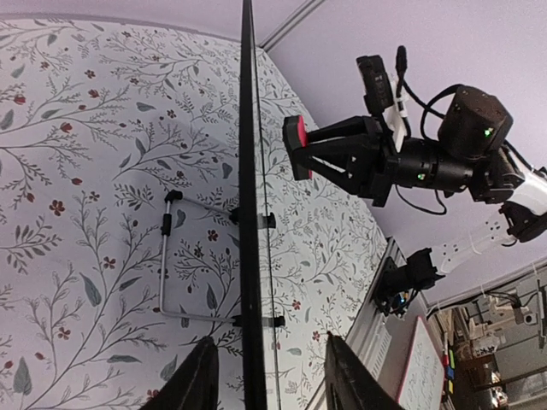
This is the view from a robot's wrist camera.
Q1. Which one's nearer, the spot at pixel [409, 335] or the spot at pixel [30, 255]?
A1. The spot at pixel [30, 255].

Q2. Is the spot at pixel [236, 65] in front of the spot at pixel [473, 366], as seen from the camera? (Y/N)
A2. Y.

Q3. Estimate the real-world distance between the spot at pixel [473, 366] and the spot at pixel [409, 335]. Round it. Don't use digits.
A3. Seventeen inches.

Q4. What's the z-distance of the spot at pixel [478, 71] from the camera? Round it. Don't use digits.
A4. Twenty-three inches.

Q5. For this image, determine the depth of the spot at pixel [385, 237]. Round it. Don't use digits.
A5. Thirty-four inches.

